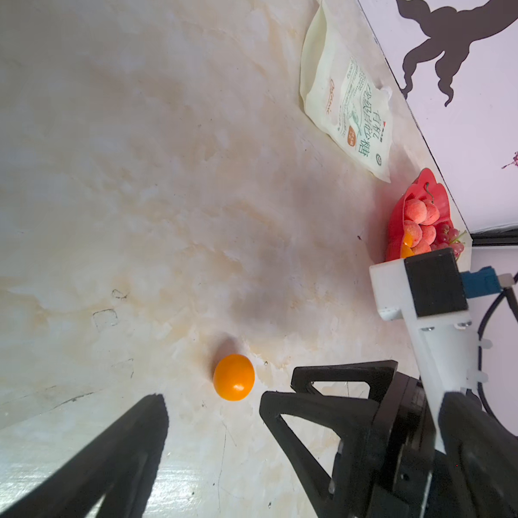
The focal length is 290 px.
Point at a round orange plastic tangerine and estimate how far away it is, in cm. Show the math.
Position in the image: (234, 376)
Endpoints: (216, 368), (252, 386)
Size in pixels = sqrt((252 - 216)^2 + (386 - 368)^2) = 40 px
Real size ≈ 3.1 cm
Distance = focal length * real size / size in pixels = 290 * 3.1 / 40 = 22.5 cm
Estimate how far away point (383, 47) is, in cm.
50.4
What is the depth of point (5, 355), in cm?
15.0
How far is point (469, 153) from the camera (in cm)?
66.8
